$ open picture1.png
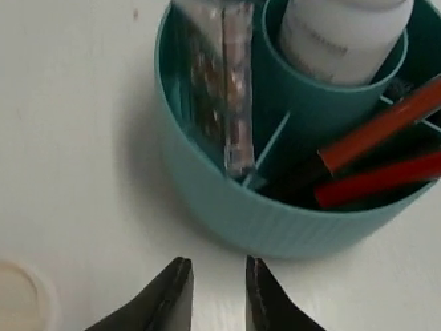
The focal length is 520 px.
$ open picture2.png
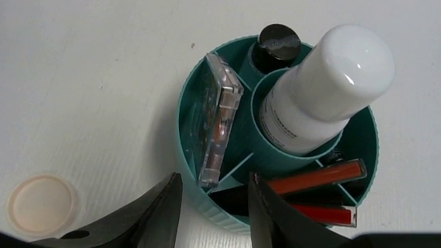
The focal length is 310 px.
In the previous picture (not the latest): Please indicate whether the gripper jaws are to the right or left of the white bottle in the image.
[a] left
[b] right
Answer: [a]
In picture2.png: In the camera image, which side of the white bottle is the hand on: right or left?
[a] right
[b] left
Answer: [b]
